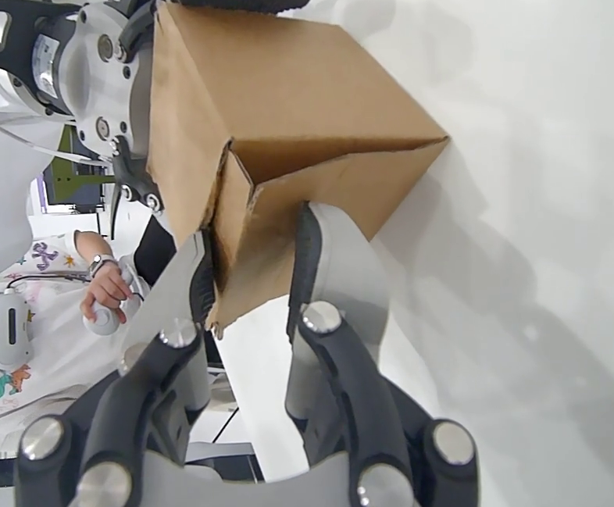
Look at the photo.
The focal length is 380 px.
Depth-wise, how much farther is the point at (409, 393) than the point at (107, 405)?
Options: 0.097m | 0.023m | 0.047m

0.097m

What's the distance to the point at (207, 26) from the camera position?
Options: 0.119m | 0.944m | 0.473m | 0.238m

0.119m

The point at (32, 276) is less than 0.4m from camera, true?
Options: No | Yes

No

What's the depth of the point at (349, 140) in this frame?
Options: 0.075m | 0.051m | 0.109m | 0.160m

0.109m

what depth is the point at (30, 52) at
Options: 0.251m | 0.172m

0.172m

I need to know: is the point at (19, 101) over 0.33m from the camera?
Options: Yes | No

No

